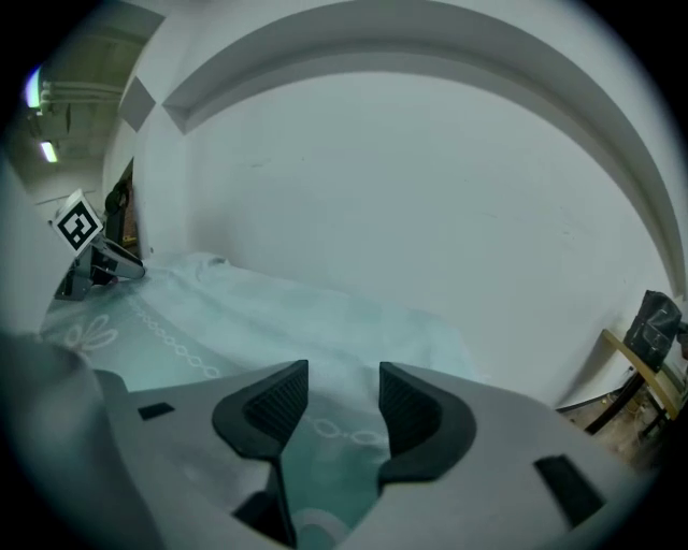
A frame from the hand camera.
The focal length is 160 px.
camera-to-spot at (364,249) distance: 43.7 centimetres
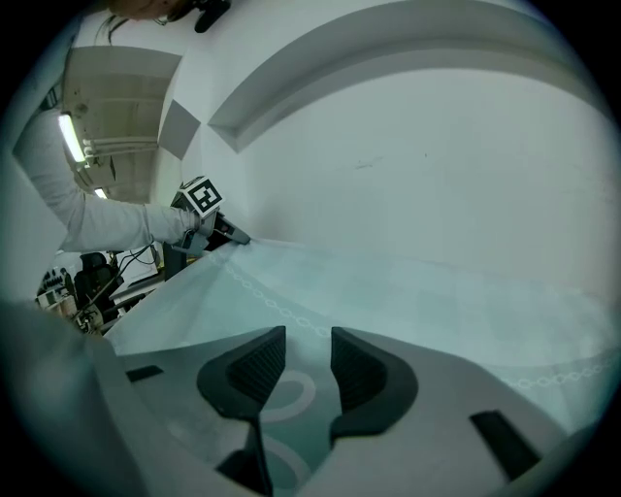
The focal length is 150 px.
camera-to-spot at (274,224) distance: 62.1 centimetres
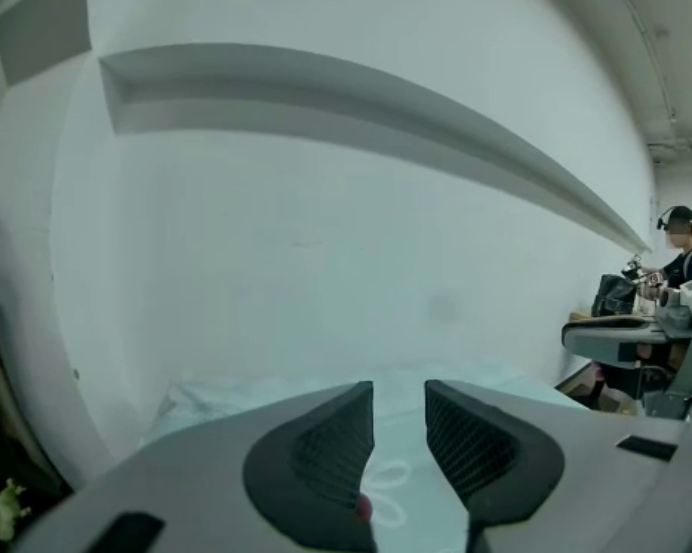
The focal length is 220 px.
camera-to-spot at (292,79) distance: 47.8 centimetres
